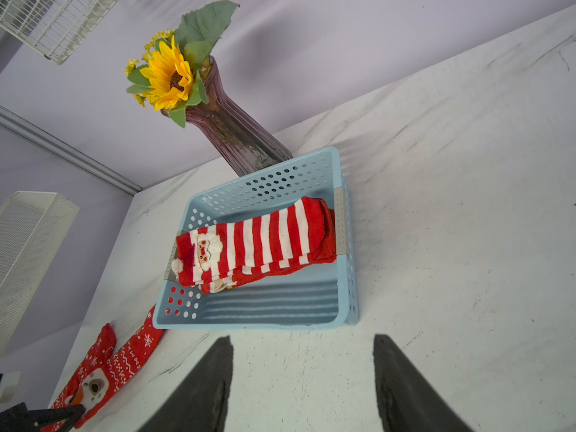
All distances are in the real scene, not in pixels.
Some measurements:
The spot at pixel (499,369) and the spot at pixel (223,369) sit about 26 cm from each other.
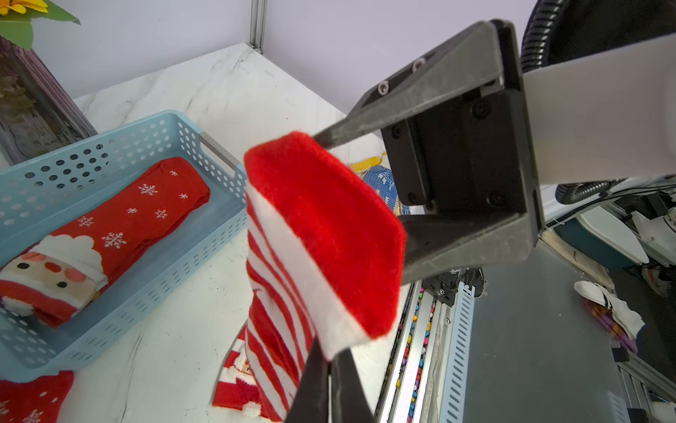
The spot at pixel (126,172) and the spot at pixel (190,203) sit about 11 cm from each other.
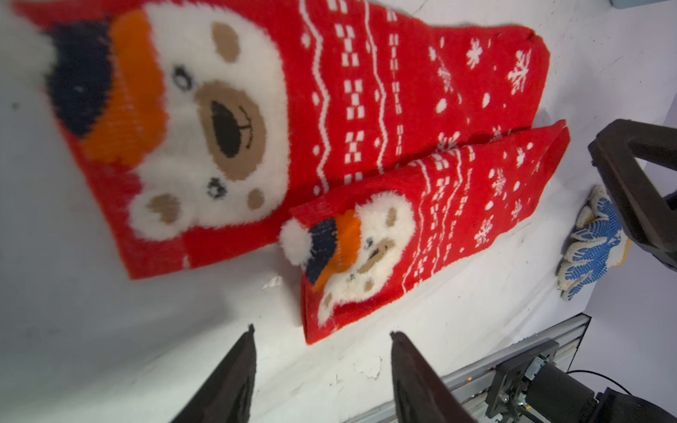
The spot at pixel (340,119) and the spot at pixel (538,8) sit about 17 cm from each other.
